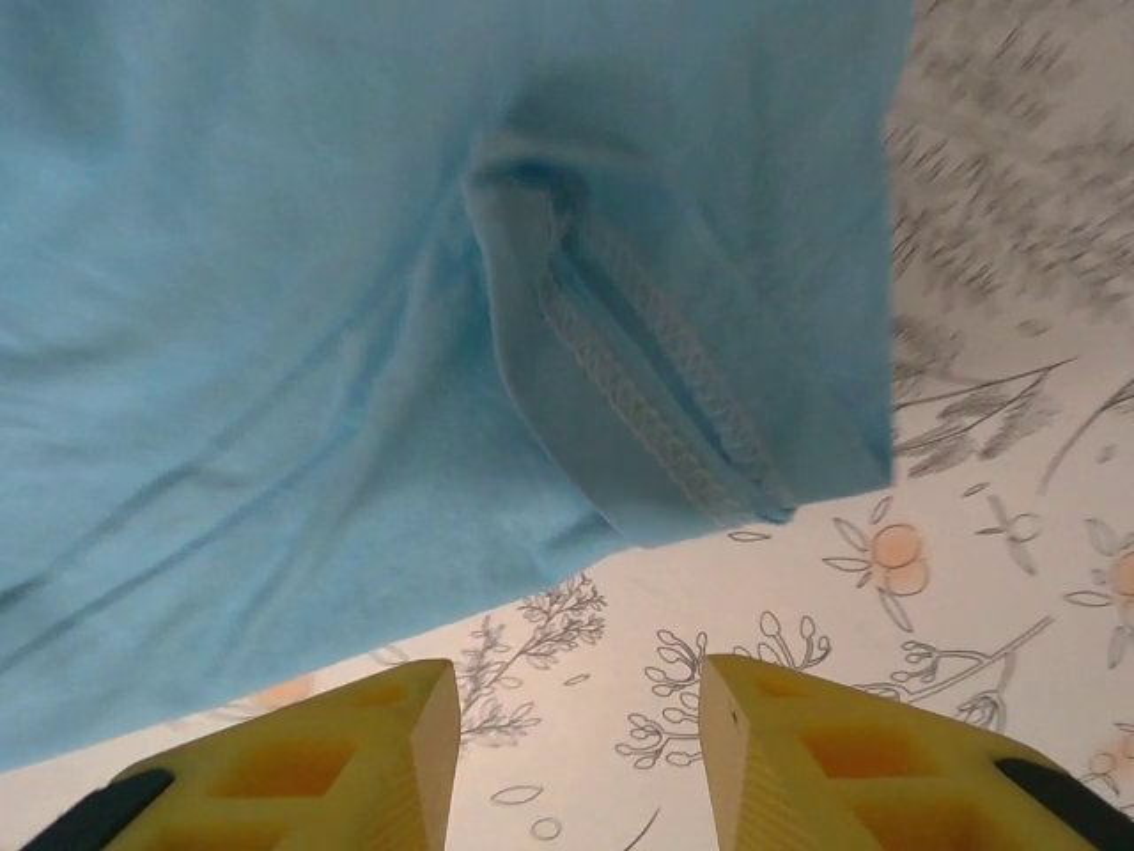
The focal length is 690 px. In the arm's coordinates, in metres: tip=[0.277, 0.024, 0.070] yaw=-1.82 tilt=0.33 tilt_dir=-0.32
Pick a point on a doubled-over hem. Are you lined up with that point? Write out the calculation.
Doubled-over hem: pixel (638, 382)
Spot straight below the gripper: (570, 561)
Error right in the picture ≈ 0.015 m
Error up in the picture ≈ 0.039 m
Picture right, in the arm's axes = (cos(yaw), sin(yaw)) = (cos(-1.82), sin(-1.82)) = (-0.247, -0.969)
Picture up, in the arm's axes = (-sin(yaw), cos(yaw)) = (0.969, -0.247)
Move = error right × picture right + error up × picture up = 0.015 × (-0.247, -0.969) + 0.039 × (0.969, -0.247) = (0.034, -0.024) m
New position = tip + move = (0.277, 0.024) + (0.034, -0.024) = (0.311, 0.000) m
Distance to move = √(0.034² + (-0.024)²) = 0.042 m
Lined up (within 0.02 m)? 0.042 ≥ 0.02, so no
